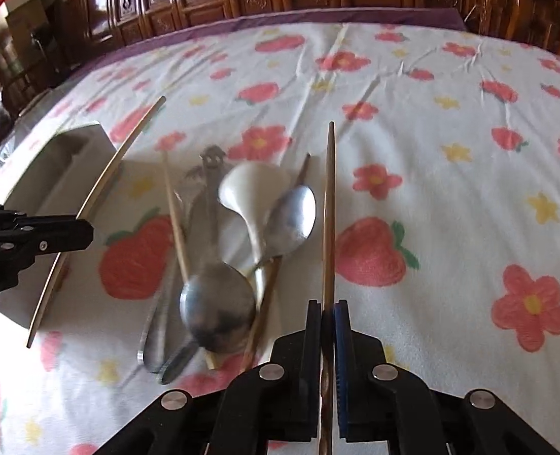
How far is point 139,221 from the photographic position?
24.6 cm

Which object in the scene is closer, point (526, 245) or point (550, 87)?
point (526, 245)

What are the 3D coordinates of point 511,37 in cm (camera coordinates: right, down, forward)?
(43.6, -38.9, 40.4)

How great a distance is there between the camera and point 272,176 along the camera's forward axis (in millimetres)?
212

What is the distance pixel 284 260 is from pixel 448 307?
0.10 m

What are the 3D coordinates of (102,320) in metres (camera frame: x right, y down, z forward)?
(-0.133, 0.066, 0.196)

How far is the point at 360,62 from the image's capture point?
13.52 inches

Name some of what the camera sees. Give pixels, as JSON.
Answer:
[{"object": "dark brown chopstick", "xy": [329, 207]}]

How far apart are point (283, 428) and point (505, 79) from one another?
0.42 meters

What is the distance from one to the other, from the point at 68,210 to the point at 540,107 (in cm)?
49.7

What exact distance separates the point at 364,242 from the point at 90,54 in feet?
6.50

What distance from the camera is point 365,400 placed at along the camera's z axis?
0.07 meters

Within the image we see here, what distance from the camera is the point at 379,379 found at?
0.07 m

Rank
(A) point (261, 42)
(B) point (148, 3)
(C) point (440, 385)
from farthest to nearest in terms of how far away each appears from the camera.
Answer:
(B) point (148, 3), (A) point (261, 42), (C) point (440, 385)

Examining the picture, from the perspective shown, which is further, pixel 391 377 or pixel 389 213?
pixel 389 213

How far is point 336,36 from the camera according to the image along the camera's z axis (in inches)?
16.35

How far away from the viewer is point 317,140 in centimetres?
25.8

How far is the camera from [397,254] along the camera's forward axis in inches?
7.03
